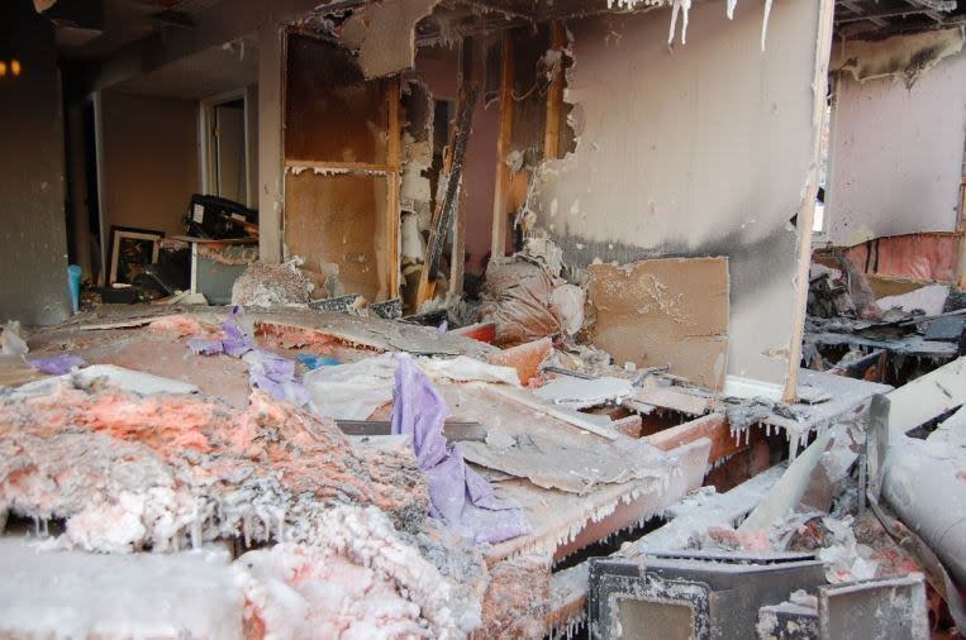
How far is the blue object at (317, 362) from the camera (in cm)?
406.6
